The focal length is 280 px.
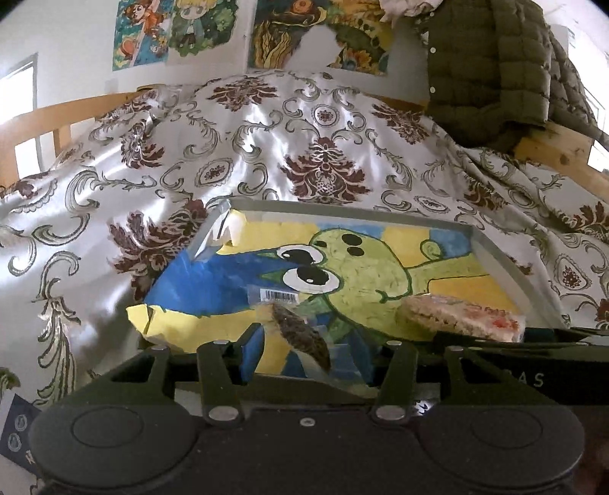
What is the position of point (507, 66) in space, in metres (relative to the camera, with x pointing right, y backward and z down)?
(0.525, -0.470, -0.515)

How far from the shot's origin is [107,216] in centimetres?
24.5

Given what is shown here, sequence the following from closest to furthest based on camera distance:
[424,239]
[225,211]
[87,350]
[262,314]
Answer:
[87,350] → [262,314] → [225,211] → [424,239]

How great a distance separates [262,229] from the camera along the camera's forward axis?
1.115ft

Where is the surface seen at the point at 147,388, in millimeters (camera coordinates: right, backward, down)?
(-44, -64, 35)

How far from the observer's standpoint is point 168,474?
1.45 inches

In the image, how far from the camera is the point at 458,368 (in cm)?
7.7

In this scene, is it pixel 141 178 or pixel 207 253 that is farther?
pixel 141 178

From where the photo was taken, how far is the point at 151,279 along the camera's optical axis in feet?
0.704

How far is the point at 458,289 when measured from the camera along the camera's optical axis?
0.936 ft

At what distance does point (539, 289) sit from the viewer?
0.879 ft

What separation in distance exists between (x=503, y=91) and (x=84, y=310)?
2.916 ft

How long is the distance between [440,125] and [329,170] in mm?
493

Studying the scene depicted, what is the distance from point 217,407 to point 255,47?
3.604 ft

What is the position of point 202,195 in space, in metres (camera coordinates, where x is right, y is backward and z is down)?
(-0.147, -0.371, -0.094)

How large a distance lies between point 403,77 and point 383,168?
0.702 m

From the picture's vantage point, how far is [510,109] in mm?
500

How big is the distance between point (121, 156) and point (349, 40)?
3.018ft

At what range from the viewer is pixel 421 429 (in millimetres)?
51

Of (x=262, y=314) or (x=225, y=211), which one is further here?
(x=225, y=211)

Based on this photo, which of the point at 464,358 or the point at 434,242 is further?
the point at 434,242

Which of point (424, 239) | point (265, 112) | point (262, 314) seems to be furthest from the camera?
point (265, 112)

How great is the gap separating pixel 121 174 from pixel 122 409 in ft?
1.323
